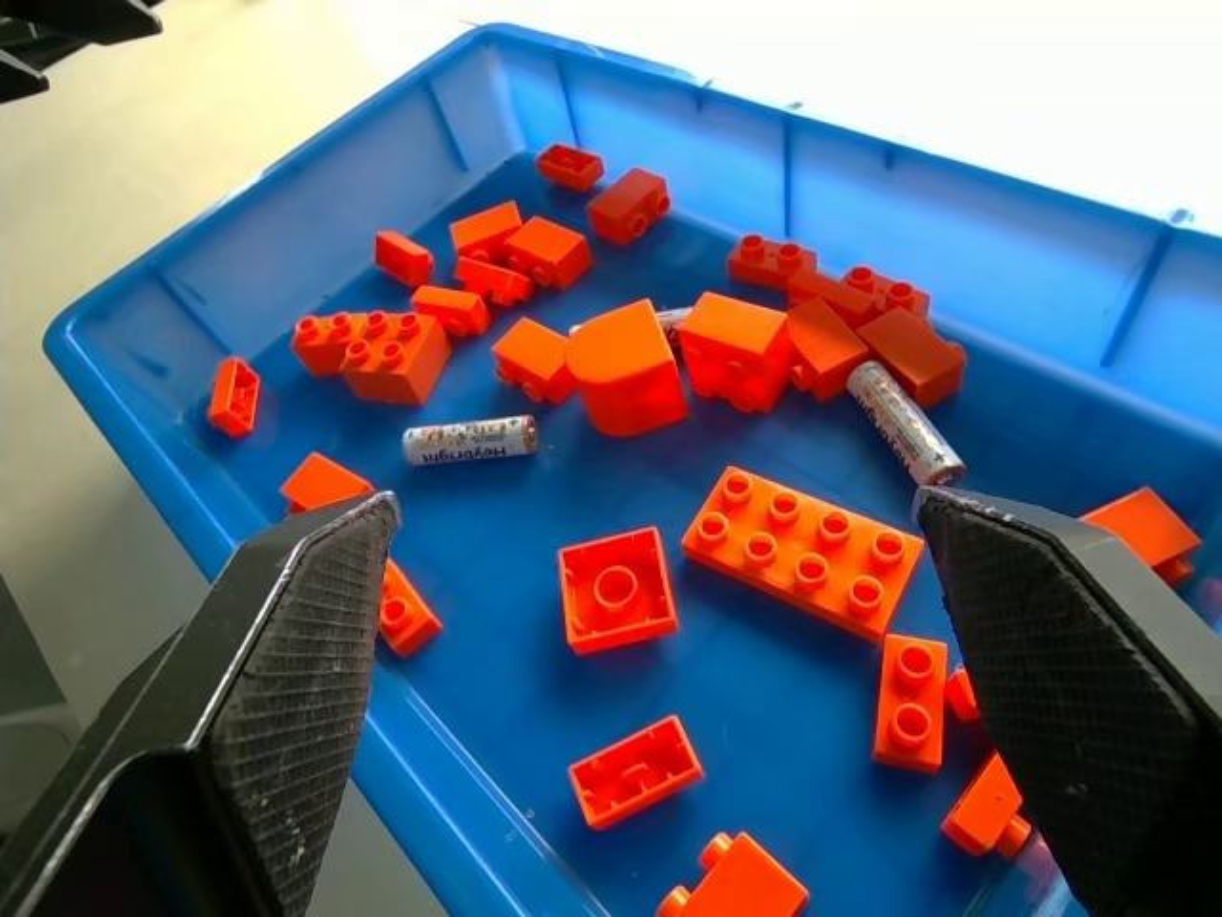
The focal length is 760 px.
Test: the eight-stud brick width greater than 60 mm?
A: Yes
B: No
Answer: B
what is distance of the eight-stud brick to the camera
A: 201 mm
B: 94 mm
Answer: A
